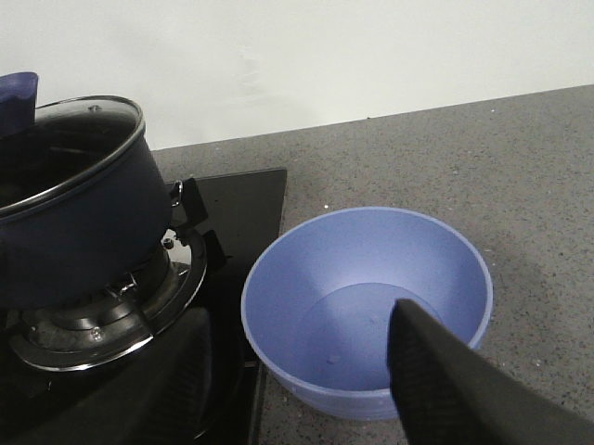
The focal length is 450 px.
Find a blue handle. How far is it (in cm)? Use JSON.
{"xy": [19, 85], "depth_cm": 32.5}
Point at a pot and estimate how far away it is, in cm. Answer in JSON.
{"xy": [85, 201], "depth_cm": 28.7}
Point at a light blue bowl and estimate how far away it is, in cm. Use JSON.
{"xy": [322, 289], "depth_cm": 35.3}
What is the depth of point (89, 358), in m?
0.35
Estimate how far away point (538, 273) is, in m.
0.35
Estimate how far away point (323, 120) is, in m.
0.62
